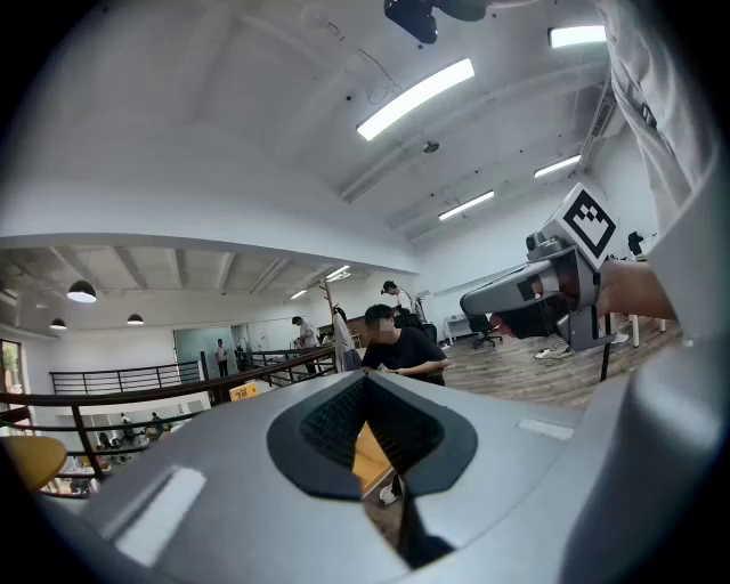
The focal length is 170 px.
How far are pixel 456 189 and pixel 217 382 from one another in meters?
5.038

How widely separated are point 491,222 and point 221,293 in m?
8.678

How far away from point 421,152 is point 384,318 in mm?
2588

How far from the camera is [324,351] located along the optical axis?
1.844 meters

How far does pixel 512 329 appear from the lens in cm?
16.7

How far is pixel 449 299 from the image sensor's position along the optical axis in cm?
456.6

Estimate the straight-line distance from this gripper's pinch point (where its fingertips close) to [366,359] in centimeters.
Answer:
140.4

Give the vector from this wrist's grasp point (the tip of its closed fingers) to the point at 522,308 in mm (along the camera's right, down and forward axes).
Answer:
(168, -31, 38)

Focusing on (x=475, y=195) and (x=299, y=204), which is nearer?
(x=299, y=204)

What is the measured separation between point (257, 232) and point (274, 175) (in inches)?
40.54

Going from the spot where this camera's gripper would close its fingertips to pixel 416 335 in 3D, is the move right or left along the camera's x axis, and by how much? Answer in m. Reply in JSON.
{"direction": "right", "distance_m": 0.401}

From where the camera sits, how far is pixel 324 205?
8.398ft

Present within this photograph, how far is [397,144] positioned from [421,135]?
437mm

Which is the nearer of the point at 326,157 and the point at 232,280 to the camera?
the point at 326,157

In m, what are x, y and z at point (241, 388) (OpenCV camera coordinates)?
(-0.659, 0.542, 0.731)

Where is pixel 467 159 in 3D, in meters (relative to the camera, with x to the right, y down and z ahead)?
(1.982, -2.476, 2.514)

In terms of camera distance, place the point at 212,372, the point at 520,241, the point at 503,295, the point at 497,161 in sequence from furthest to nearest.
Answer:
1. the point at 212,372
2. the point at 520,241
3. the point at 497,161
4. the point at 503,295

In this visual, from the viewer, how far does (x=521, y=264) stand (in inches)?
132.65

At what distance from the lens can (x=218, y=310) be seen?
4867mm

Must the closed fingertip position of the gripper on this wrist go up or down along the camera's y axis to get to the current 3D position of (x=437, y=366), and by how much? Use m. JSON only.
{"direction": "down", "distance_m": 0.500}

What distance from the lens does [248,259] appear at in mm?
4384

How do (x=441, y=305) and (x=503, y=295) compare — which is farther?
(x=441, y=305)

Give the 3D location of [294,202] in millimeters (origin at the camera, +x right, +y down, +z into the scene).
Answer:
(-942, -1184, 2122)

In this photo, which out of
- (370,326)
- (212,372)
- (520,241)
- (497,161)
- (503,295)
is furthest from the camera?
(212,372)

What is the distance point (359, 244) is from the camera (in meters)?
2.997

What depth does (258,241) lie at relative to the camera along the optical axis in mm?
1588

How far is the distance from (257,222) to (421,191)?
329.4 cm
